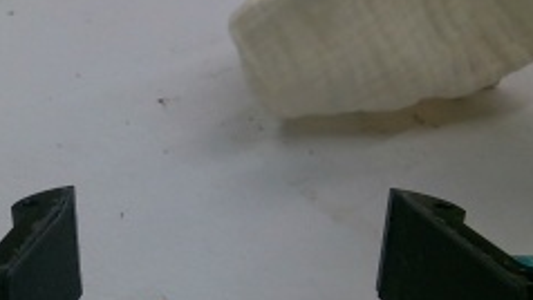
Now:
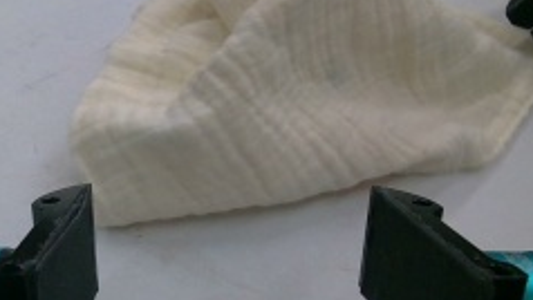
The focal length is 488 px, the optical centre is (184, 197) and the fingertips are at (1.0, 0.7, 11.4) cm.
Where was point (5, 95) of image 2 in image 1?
[193, 79]
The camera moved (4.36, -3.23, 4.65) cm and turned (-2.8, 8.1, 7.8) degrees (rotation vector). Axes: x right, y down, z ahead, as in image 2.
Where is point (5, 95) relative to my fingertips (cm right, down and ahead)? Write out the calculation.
Same point in image 1: (193, 79)
Lens distortion: small
With the camera's turn undone = (193, 79) rotated by (2.8, -8.1, -7.8) degrees = (105, 57)
Parallax in x = 105 - 5 = 100 px
Pixels from centre = 105 - 184 = -79 px
Depth = (focal length * move right - pixels from centre * move ahead) / parallax = (488 * 4.36 - (-79) * 4.65) / 100 = (2127.68 - (-367.35)) / 100 = 2495.03 / 100 = 25.0 cm
Right of the camera = (x - centre x) * depth / focal length = (5 - 184) * 25.0 / 488 = -9.2 cm
Down from the camera = (y - centre y) * depth / focal length = (95 - 197) * 25.0 / 488 = -5.2 cm
From the fingertips = (right, down, depth) - fingertips = (-9.2, -5.2, 25.0) - (1.0, 0.7, 11.4) = (-10.2, -5.9, 13.6) cm
Between the fingers? no
